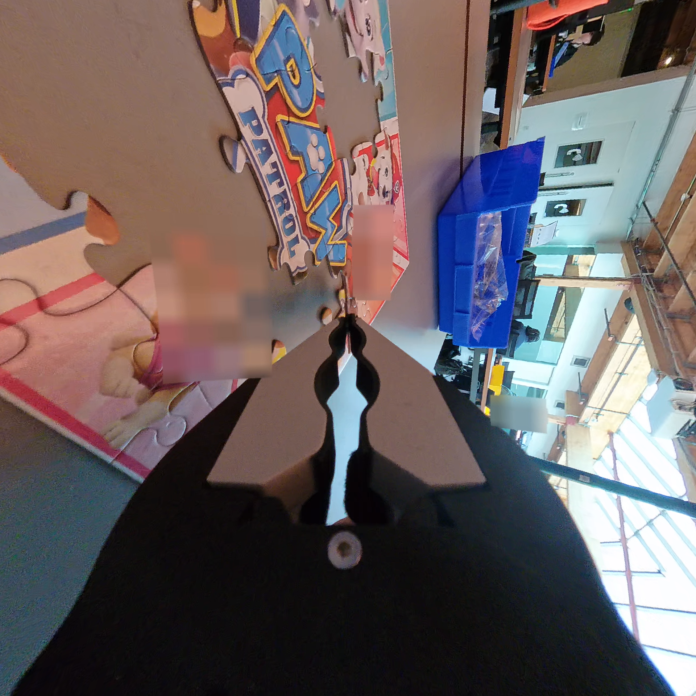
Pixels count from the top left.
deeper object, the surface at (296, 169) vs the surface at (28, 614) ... the surface at (296, 169)
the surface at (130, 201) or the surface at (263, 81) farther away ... the surface at (263, 81)
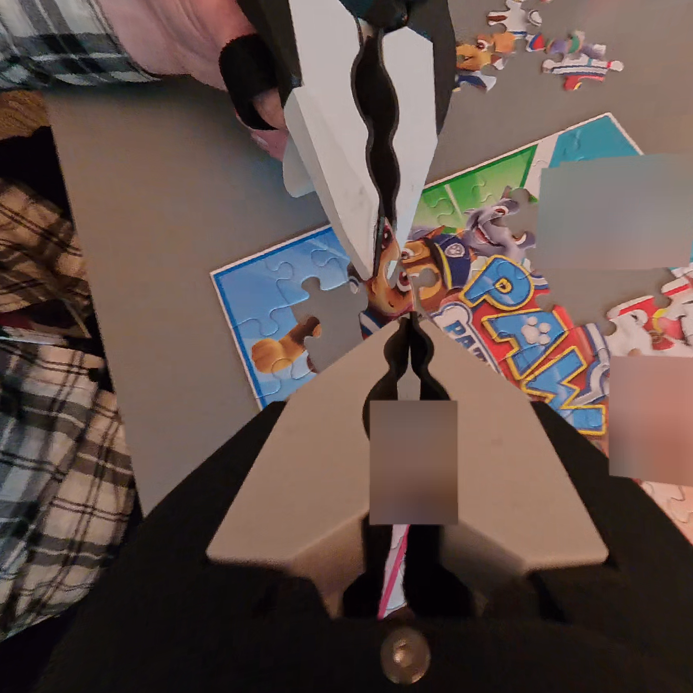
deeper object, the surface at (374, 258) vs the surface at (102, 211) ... the surface at (102, 211)
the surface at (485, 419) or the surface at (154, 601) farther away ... the surface at (485, 419)
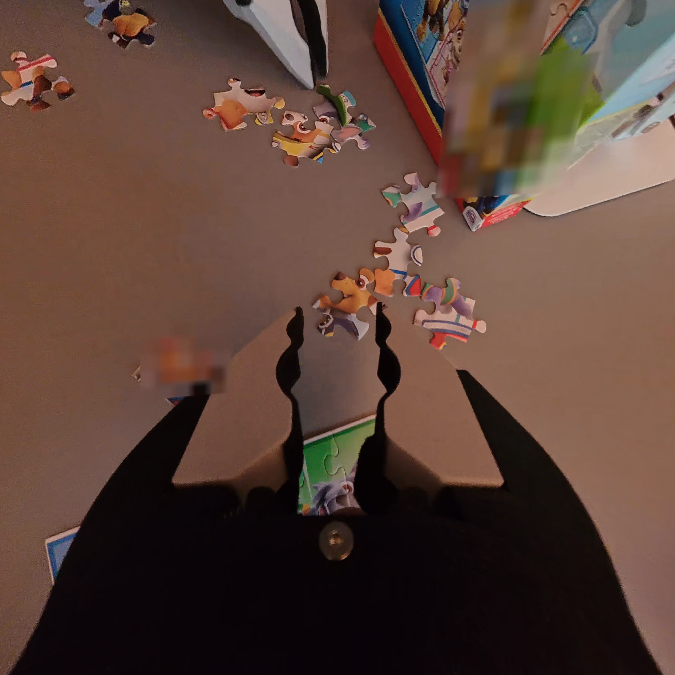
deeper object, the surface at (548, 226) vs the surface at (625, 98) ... the surface at (548, 226)
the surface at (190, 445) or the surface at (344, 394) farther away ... the surface at (344, 394)
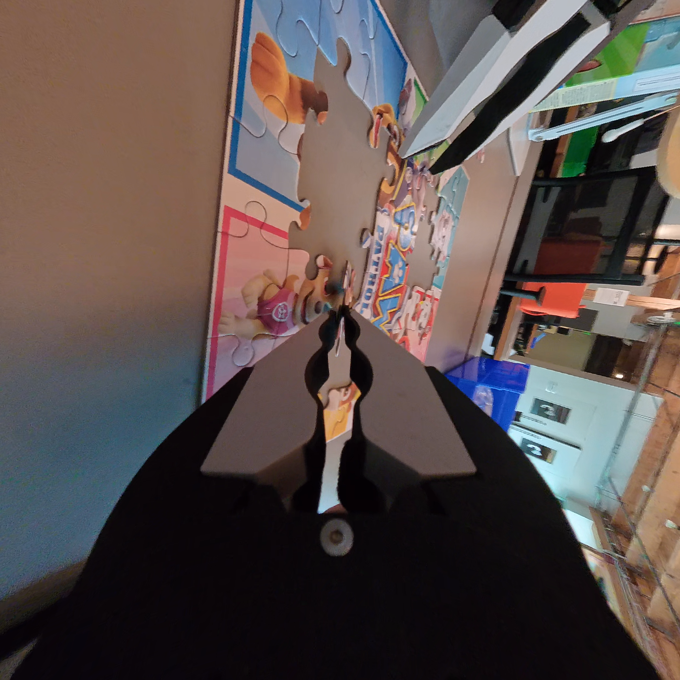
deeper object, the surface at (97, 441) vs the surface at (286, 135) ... the surface at (286, 135)
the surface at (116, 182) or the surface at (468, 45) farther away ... the surface at (468, 45)
